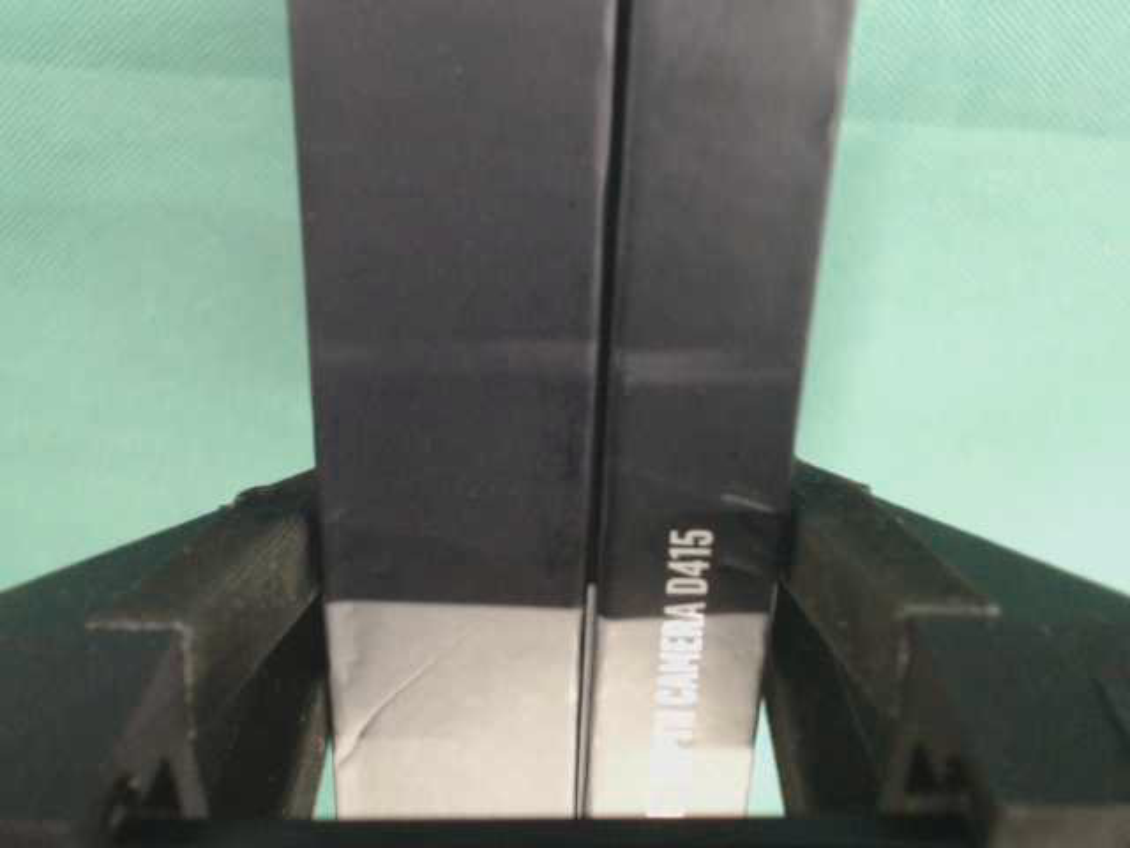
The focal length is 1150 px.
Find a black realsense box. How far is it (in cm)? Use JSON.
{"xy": [456, 115], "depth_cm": 10.5}
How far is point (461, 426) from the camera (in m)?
0.118
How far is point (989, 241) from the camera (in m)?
0.244
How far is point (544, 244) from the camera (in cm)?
11.0
